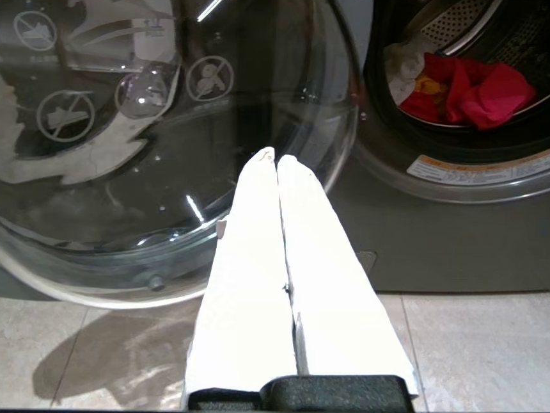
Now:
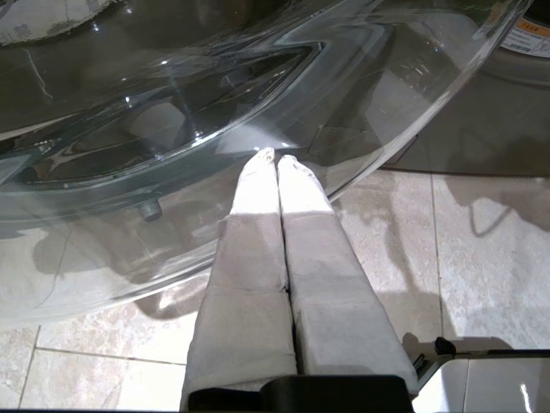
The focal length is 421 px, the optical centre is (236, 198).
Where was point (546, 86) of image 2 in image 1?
[461, 205]
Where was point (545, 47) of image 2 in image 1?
[451, 177]
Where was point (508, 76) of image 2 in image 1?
[429, 198]
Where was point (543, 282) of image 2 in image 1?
[523, 390]
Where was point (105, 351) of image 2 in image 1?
out of view
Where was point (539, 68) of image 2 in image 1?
[452, 192]
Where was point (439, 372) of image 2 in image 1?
out of view
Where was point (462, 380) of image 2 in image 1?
out of view
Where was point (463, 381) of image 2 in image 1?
out of view
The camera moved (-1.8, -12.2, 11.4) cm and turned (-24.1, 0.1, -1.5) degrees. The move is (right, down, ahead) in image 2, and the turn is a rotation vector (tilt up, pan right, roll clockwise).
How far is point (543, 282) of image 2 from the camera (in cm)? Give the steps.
Match in image 1: (523, 390)
Lens distortion: small
Corrected for the turn = (523, 390) rotated by (24.1, -0.1, 1.5) degrees = (493, 208)
Parallax in y = 208 − 282 = -74 px
Pixels from centre = 208 − 198 = 10 px
Depth = (focal length × move down − pixels from centre × move ahead) / parallax = (421 × (-12.2) − 10 × 11.4) / (-74) = (-5136.2 − 114) / (-74) = -5250.2 / (-74) = 70.9 cm
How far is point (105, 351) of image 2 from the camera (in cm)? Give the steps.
Match in image 1: out of view, so can't triangulate
Depth by eye ≈ 67.2 cm
